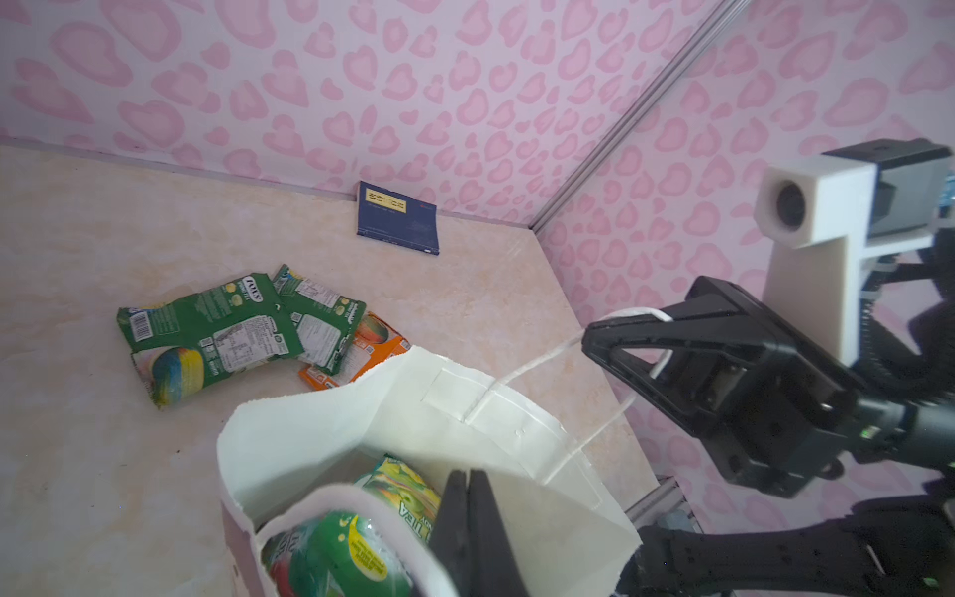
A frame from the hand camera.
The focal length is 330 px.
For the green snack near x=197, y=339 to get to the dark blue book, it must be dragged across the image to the right.
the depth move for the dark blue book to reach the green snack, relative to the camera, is closer
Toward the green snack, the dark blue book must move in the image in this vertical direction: down.
